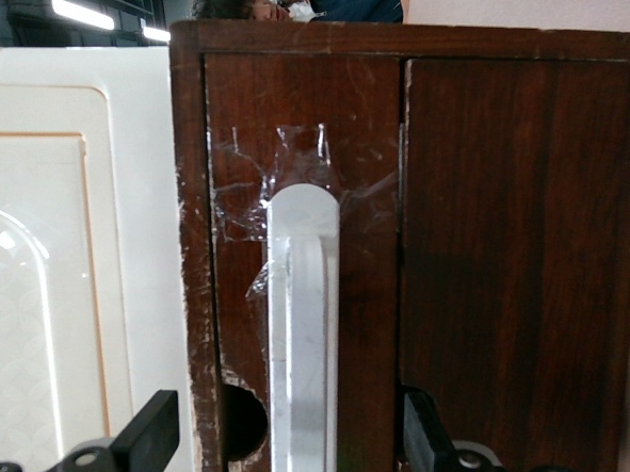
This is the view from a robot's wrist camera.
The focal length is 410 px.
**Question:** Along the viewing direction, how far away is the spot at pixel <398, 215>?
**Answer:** Somewhere near 17.8 cm.

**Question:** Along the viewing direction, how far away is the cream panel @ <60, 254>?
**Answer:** Somewhere near 18.2 cm.

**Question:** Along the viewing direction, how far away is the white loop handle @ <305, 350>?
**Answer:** Somewhere near 14.9 cm.

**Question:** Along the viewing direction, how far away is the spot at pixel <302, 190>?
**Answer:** Somewhere near 17.2 cm.

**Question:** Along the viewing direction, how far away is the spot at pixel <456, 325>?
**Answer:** Somewhere near 18.6 cm.

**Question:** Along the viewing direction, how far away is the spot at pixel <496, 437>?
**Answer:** Somewhere near 19.6 cm.

